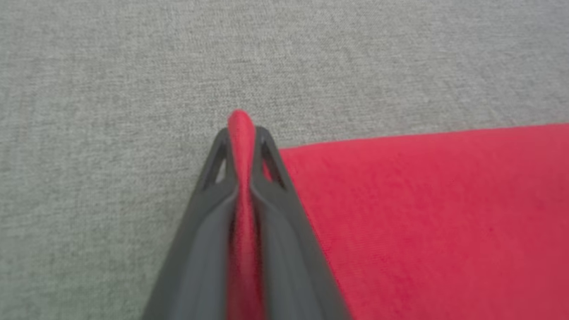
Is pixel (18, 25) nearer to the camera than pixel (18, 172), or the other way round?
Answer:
Pixel (18, 172)
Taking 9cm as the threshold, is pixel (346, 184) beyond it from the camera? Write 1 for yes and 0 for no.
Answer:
1
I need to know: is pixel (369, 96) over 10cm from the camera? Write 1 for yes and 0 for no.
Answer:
1
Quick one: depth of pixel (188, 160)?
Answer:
Around 12cm
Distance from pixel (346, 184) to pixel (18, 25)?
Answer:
Around 15cm
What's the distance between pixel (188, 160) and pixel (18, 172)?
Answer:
Around 6cm
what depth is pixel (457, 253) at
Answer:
Around 12cm
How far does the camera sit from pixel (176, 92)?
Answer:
Around 13cm
